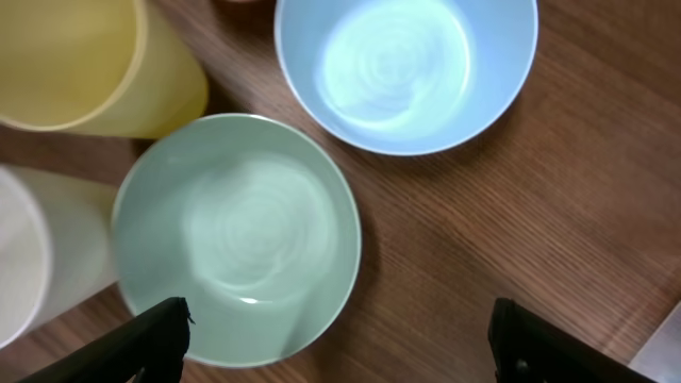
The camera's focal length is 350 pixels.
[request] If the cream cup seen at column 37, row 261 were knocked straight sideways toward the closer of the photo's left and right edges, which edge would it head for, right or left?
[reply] left
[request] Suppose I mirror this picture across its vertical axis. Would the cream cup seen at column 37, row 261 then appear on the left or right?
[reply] right
